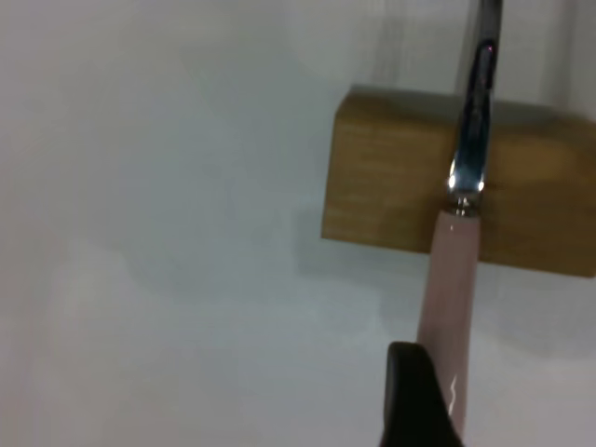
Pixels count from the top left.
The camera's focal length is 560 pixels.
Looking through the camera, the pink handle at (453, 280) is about 129 mm away.
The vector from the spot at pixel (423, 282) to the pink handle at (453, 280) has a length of 37 mm.
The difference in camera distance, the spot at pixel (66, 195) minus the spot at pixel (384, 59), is 29 mm.
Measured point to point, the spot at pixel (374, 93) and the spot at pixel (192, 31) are 50 mm apart.
